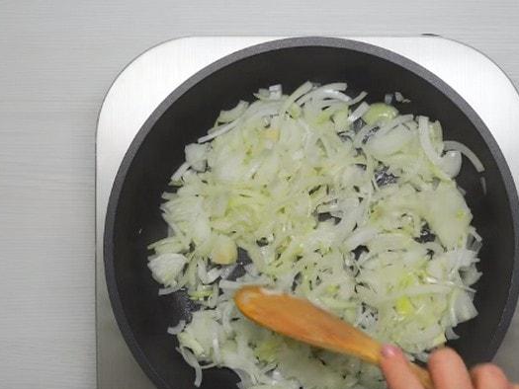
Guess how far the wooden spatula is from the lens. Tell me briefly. It's about 64.4 cm away.
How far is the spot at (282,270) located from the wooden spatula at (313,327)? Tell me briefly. Just about 7.1 cm.
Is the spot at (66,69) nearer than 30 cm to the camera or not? Nope
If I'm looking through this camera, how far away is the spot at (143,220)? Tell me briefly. Roughly 71.6 cm.
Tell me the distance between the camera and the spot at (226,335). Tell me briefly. That's 70.9 cm.
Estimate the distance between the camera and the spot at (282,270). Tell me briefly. 70.4 cm.
